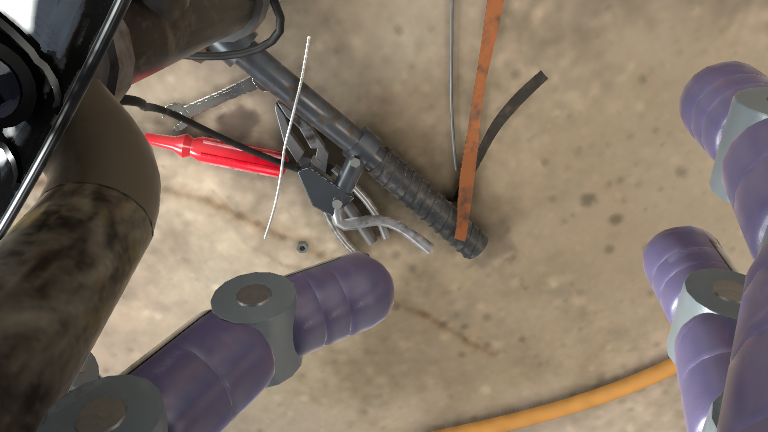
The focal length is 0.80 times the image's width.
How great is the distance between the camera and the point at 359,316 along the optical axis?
146 millimetres

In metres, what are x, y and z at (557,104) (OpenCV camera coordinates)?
(0.140, -0.090, 0.496)

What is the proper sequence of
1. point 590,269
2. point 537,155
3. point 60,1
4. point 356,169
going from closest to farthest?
point 60,1
point 356,169
point 537,155
point 590,269

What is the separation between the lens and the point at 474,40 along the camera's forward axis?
471mm

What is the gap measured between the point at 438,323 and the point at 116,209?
454 millimetres

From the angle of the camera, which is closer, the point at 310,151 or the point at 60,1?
the point at 60,1

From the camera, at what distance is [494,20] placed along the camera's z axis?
1.520ft

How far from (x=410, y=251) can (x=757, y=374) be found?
19.11 inches

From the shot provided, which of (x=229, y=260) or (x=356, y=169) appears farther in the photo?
(x=229, y=260)

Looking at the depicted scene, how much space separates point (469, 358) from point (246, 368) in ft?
1.632

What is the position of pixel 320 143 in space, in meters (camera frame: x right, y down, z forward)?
(-0.050, -0.058, 0.488)

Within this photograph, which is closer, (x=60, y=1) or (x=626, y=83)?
(x=60, y=1)

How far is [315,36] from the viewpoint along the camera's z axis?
0.463m

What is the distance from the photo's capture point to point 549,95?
19.37 inches

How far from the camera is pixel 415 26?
0.464 meters

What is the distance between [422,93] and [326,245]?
0.511 feet

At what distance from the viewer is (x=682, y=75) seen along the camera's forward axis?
0.491 m

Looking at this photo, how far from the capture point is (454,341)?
0.589 metres

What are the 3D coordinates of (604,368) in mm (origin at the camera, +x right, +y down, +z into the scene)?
(220, 152, 613)

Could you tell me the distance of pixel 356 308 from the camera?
0.475ft

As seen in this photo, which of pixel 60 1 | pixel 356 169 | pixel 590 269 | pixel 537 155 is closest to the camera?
pixel 60 1

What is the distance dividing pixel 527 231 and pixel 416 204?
0.113m

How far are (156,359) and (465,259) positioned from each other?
44.7 centimetres
